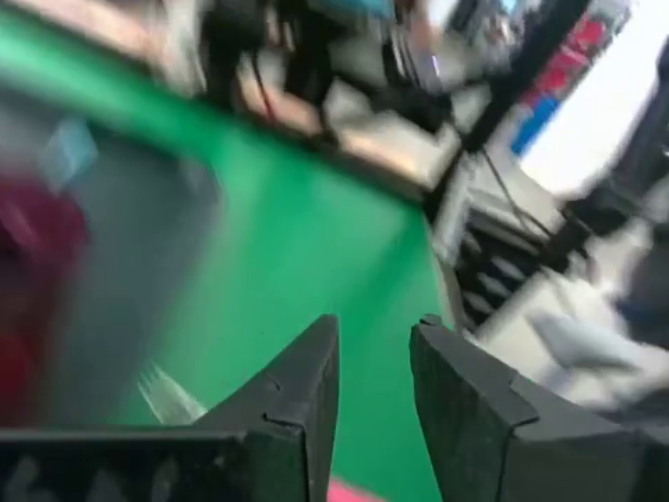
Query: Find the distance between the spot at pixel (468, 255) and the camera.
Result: 0.73 meters
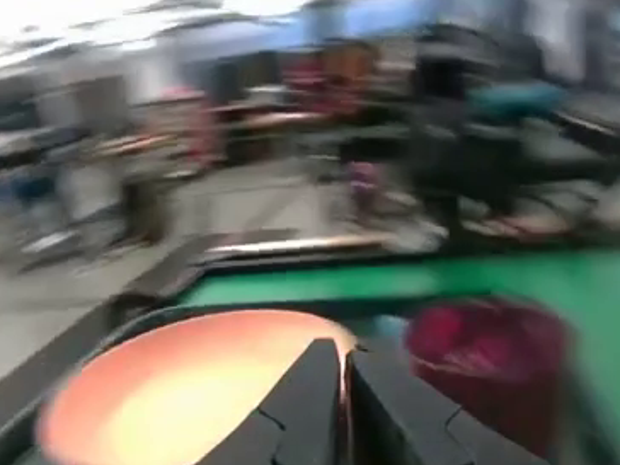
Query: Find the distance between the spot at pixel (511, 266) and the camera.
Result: 0.58 meters
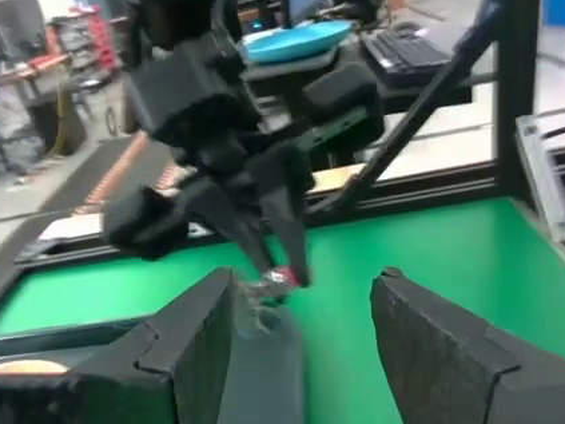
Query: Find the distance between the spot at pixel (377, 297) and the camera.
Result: 0.10 meters
